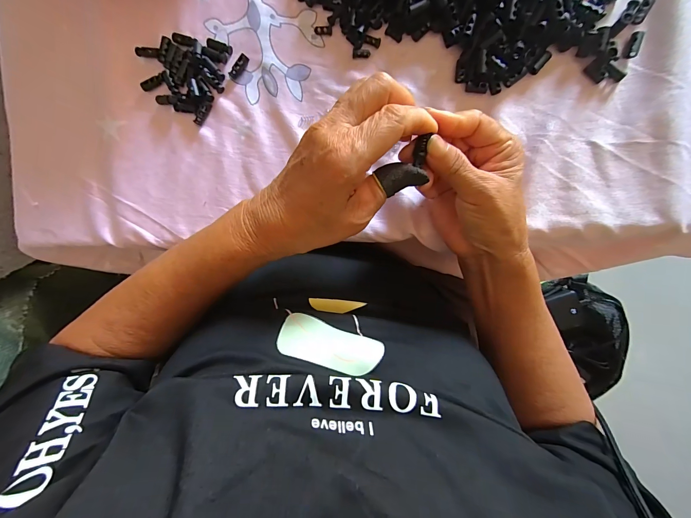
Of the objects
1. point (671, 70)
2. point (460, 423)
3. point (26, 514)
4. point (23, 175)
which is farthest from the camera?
point (23, 175)

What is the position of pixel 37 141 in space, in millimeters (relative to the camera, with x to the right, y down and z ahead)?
(-335, -128, 330)

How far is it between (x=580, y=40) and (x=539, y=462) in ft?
1.091

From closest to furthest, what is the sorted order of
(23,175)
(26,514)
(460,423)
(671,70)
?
(26,514) → (460,423) → (671,70) → (23,175)

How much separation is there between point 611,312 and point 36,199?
88.3 cm

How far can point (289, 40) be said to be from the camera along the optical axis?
29.8 cm

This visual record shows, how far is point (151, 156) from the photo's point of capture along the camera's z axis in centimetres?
31.5

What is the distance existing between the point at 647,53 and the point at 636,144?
76 millimetres

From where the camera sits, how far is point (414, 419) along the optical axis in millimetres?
192

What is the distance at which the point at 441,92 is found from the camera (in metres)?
0.282

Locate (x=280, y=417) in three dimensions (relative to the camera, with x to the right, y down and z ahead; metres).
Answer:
(-0.038, 0.093, 0.177)

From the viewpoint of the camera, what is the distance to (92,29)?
31.5 cm

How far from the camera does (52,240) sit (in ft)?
1.116

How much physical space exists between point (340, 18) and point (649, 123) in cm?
28.7

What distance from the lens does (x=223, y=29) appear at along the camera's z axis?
0.305 meters

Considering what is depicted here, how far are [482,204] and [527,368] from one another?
0.541 ft

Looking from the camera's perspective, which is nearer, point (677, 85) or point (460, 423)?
point (460, 423)

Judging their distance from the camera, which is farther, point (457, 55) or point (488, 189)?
point (457, 55)

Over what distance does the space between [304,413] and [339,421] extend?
0.022 metres

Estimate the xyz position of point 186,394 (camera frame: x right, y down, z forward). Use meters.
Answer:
(-0.095, 0.081, 0.181)

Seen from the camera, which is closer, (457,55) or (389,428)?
(389,428)

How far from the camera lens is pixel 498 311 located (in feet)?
0.888

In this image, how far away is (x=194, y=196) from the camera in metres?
0.318
